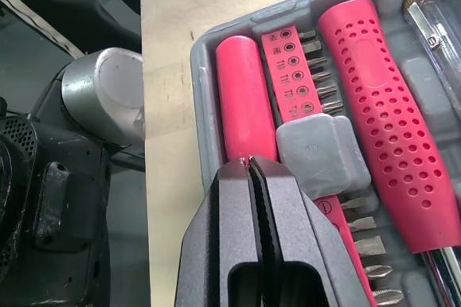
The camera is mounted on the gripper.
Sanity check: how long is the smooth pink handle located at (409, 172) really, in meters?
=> Around 0.098 meters long.
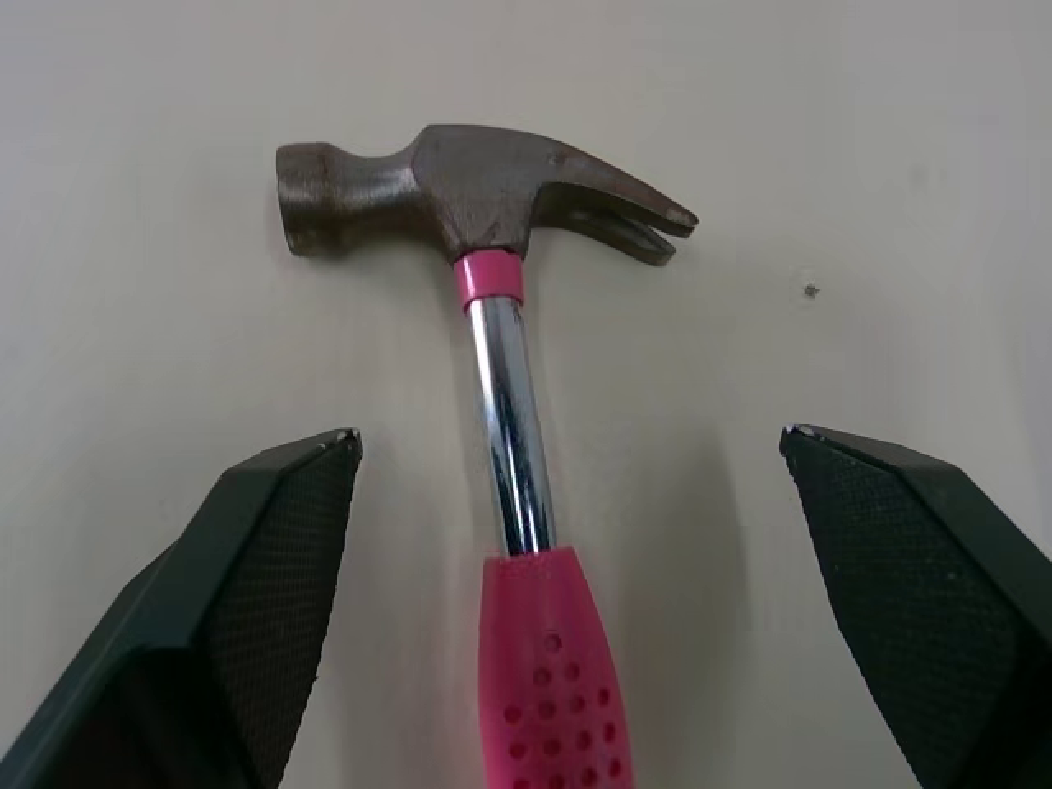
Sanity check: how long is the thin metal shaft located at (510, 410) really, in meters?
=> Around 0.045 meters long.
